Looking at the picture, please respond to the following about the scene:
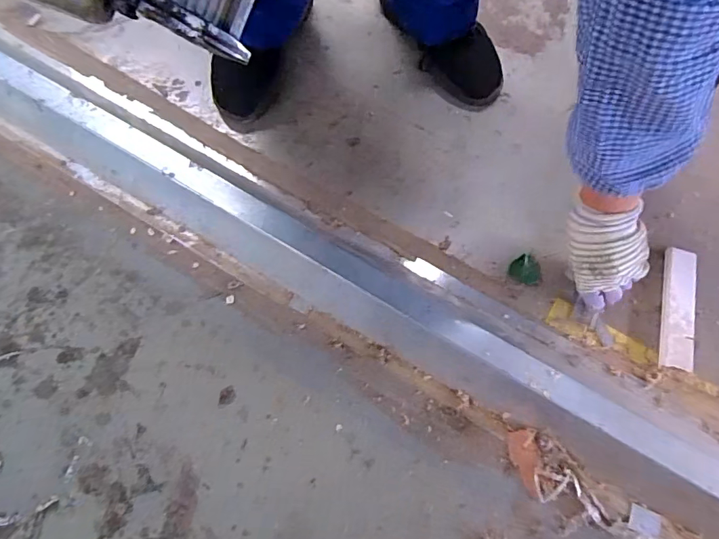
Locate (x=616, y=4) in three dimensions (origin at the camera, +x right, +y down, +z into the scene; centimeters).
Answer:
(15.0, -15.4, 26.1)

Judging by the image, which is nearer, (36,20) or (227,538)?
(227,538)

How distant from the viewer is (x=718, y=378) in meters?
0.506

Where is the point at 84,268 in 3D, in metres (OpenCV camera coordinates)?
(-0.322, -0.001, 0.557)

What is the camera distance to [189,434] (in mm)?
484

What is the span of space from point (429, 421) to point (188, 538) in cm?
25.9

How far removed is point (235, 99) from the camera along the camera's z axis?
64.2 cm

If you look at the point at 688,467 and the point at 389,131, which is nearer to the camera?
the point at 688,467

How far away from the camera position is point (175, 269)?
0.551 metres

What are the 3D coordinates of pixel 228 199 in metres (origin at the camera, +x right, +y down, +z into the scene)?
(-0.151, -0.081, 0.540)

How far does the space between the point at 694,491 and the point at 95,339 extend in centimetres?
62.8

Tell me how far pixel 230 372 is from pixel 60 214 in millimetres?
297

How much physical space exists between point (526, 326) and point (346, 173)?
293 millimetres

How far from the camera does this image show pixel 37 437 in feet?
1.578

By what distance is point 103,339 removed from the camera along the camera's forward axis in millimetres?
521

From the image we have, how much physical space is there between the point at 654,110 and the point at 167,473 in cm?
53.0

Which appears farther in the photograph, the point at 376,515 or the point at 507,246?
the point at 507,246

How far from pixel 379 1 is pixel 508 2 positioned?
0.204 meters

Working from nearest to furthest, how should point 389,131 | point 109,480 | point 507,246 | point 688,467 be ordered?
point 688,467 < point 109,480 < point 507,246 < point 389,131

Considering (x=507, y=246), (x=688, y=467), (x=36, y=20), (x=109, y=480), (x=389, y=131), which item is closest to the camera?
(x=688, y=467)

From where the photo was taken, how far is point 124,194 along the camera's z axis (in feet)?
1.907

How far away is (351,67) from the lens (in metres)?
0.671

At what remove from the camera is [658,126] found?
1.035 feet
